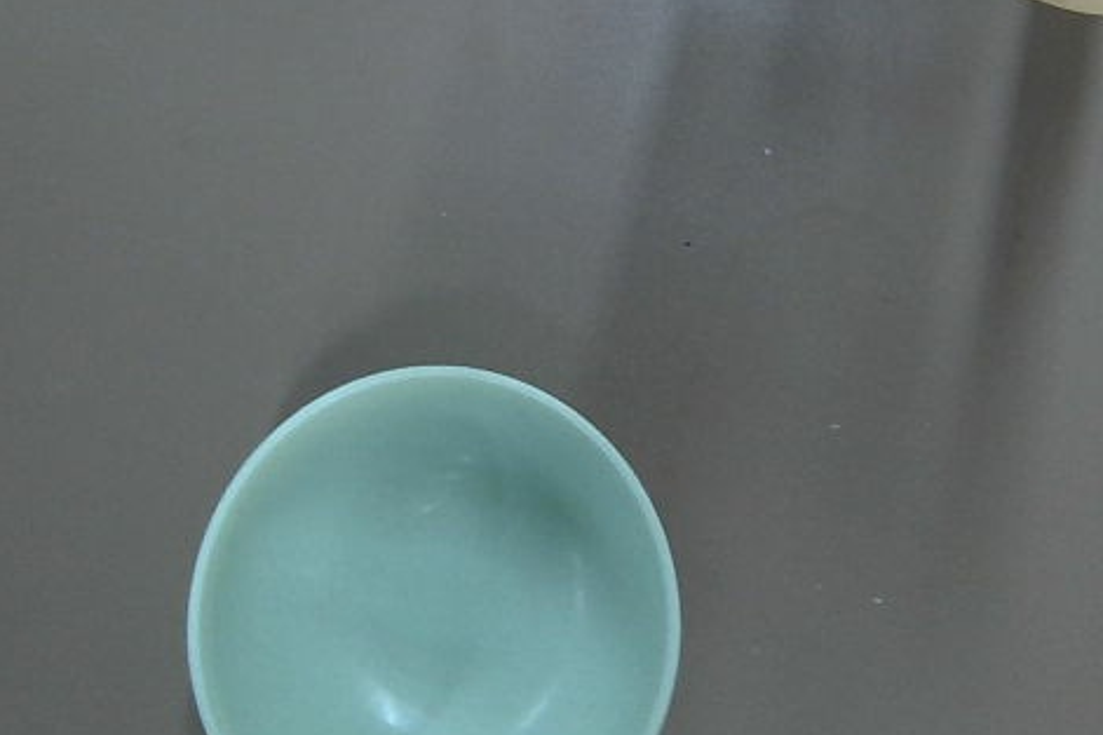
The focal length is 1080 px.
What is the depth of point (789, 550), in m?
0.351
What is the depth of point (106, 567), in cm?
35.7
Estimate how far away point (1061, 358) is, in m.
0.362
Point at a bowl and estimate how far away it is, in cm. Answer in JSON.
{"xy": [432, 590], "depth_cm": 34.8}
